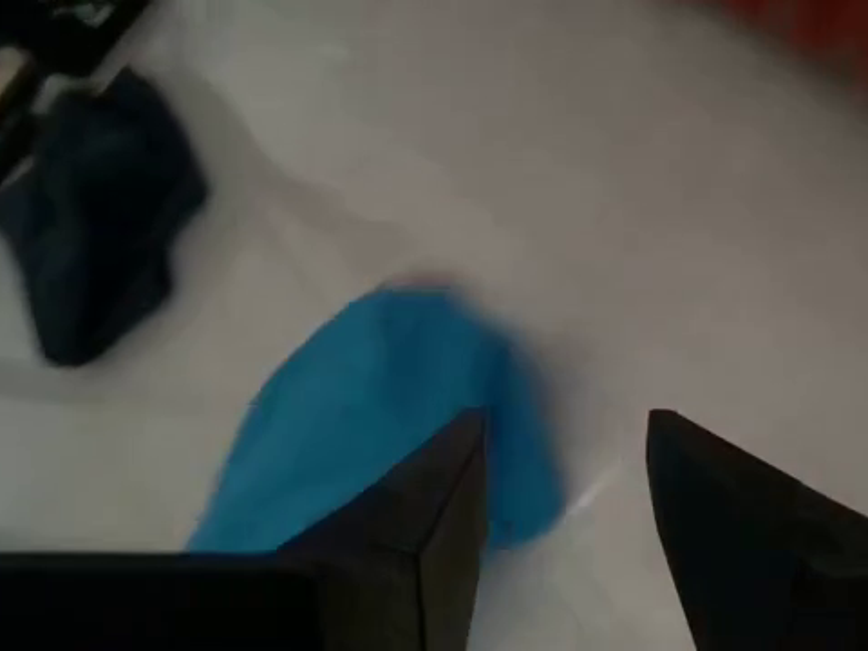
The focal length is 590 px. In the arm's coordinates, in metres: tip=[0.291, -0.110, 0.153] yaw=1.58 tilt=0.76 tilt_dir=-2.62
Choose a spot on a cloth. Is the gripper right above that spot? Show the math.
Cloth: pixel (93, 214)
Spot straight below the gripper: (700, 470)
Offset right in the picture ≈ -0.378 m
Offset up in the picture ≈ 0.176 m
Picture right, in the arm's axes = (cos(yaw), sin(yaw)) = (cos(1.58), sin(1.58)) = (-0.009, 1.000)
Picture up, in the arm's axes = (-sin(yaw), cos(yaw)) = (-1.000, -0.009)
Move = offset right × picture right + offset up × picture up = -0.378 × (-0.009, 1.000) + 0.176 × (-1.000, -0.009) = (-0.173, -0.380) m
New position = tip + move = (0.291, -0.110) + (-0.173, -0.380) = (0.118, -0.490) m
Length of the move = √((-0.173)² + (-0.380)²) = 0.418 m
Lined up (within 0.02 m)? 0.418 ≥ 0.02, so no
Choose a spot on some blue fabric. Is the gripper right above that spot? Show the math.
Blue fabric: pixel (405, 360)
Spot straight below the gripper: (700, 470)
Offset right in the picture ≈ -0.114 m
Offset up in the picture ≈ 0.048 m
Picture right, in the arm's axes = (cos(yaw), sin(yaw)) = (cos(1.58), sin(1.58)) = (-0.009, 1.000)
Picture up, in the arm's axes = (-sin(yaw), cos(yaw)) = (-1.000, -0.009)
Move = offset right × picture right + offset up × picture up = -0.114 × (-0.009, 1.000) + 0.048 × (-1.000, -0.009) = (-0.047, -0.114) m
New position = tip + move = (0.291, -0.110) + (-0.047, -0.114) = (0.244, -0.224) m
Length of the move = √((-0.047)² + (-0.114)²) = 0.123 m
Lined up (within 0.02 m)? 0.123 ≥ 0.02, so no
